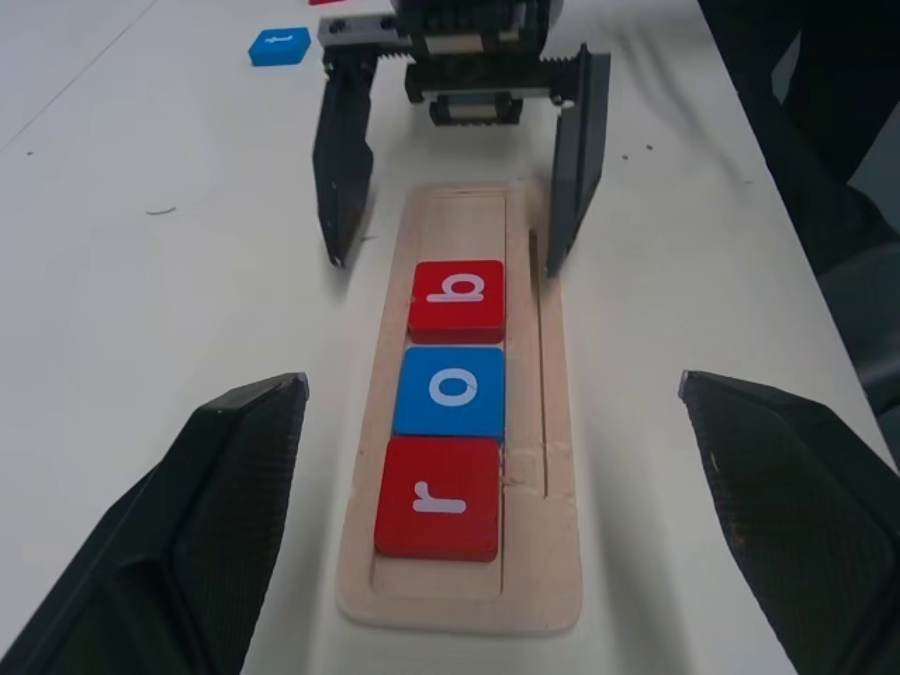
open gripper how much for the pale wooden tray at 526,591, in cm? 6.4 centimetres
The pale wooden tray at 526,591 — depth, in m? 0.142 metres
